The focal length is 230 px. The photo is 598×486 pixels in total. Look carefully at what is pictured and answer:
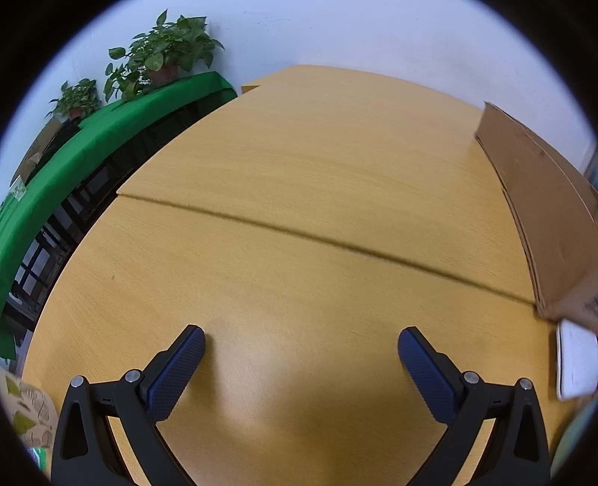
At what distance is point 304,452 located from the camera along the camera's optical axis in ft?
0.263

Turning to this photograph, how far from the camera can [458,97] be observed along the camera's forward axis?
1.647 ft

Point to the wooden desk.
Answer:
[299, 180]

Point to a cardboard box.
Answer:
[542, 209]

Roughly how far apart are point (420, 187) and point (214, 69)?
0.996 meters

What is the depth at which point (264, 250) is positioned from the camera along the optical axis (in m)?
0.145

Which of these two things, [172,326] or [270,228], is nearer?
[172,326]

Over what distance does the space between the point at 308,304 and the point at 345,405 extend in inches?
2.29

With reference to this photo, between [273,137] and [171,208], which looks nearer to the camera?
[171,208]

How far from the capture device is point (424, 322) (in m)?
0.116

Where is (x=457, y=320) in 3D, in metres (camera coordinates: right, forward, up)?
(0.098, 0.115, -0.038)

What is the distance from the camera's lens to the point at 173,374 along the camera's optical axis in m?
0.074

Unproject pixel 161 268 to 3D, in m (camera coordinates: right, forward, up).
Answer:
(-0.096, 0.138, -0.007)

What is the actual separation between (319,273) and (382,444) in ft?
0.340

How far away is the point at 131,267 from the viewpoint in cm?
13.9

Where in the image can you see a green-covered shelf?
(75, 157)

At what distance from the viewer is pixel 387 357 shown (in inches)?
4.19

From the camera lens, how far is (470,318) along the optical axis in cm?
11.5

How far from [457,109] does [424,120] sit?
279 millimetres

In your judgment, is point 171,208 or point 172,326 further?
point 171,208
